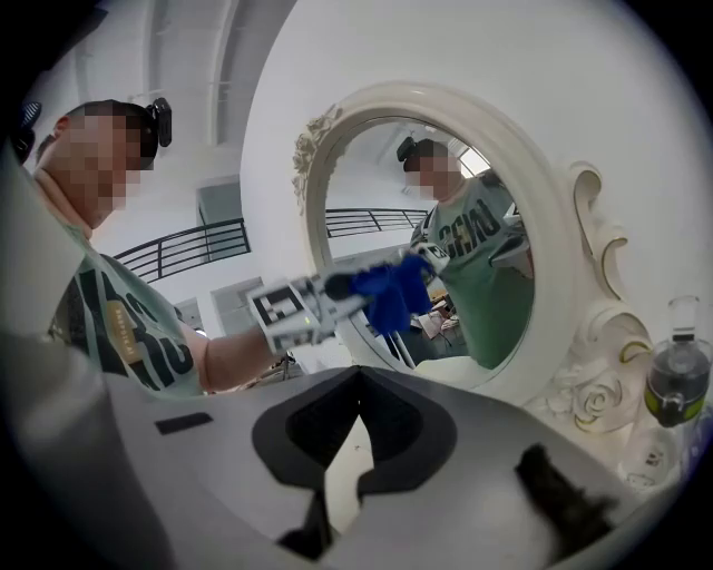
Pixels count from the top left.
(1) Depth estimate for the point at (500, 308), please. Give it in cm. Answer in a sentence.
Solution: The depth of the point at (500, 308) is 41.8 centimeters.
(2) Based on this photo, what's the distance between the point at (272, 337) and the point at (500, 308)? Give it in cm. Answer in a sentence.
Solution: The vector from the point at (272, 337) to the point at (500, 308) has a length of 58.6 centimeters.
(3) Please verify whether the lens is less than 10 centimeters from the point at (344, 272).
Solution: no
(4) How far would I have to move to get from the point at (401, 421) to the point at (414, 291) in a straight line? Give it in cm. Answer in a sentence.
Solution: A string stretched from the point at (401, 421) to the point at (414, 291) would measure 24.0 centimeters.
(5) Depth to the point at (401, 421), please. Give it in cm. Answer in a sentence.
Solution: From the viewpoint of this photo, the point at (401, 421) is 6.4 centimeters away.
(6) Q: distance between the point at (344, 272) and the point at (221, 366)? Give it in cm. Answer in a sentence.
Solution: Going straight from the point at (344, 272) to the point at (221, 366) covers 33.0 centimeters.
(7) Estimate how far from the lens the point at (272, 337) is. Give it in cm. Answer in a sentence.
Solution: In this image, the depth of the point at (272, 337) is roughly 16.6 centimeters.
